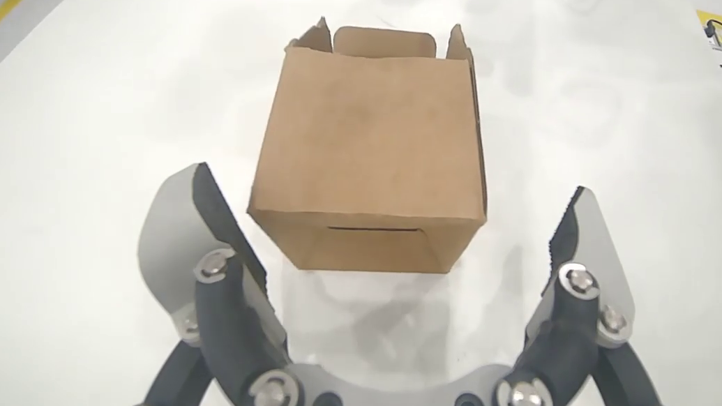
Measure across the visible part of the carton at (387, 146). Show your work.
True size ≈ 7.6 cm
Opposite edges: (262, 143), (482, 150)
Apparent size = √((482 − 262)² + (150 − 143)²) = 220 px
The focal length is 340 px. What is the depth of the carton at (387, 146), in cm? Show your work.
Distance from the camera = focal length × true size / apparent size = 340 × 7.6 / 220 = 11.7 cm
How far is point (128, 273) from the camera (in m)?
0.169
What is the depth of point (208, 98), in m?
0.230
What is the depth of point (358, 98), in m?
0.126
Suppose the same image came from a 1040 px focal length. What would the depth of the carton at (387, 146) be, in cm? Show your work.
Distance from the camera = focal length × true size / apparent size = 1040 × 7.6 / 220 = 35.9 cm
